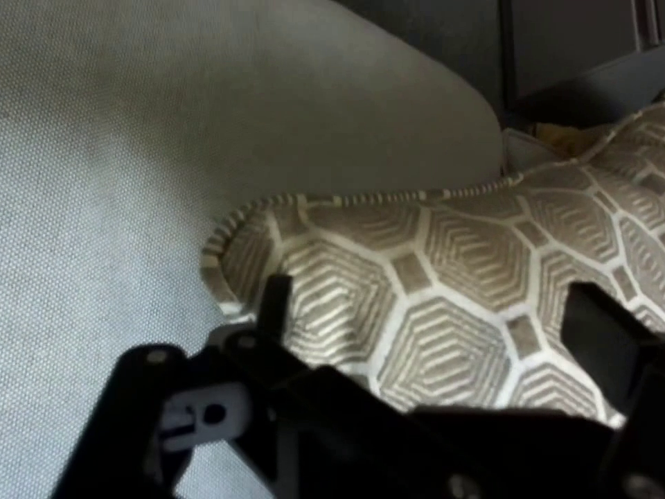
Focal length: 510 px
- Compute the depth of the surface at (458, 330) in camera coordinates. Measure in mm.
- 173 millimeters
- Please compare the surface at (390, 326) and the surface at (63, 206) and say which is nearer to the camera.
- The surface at (390, 326)
- The surface at (337, 168) or the surface at (233, 304), which one's closer?
- The surface at (233, 304)
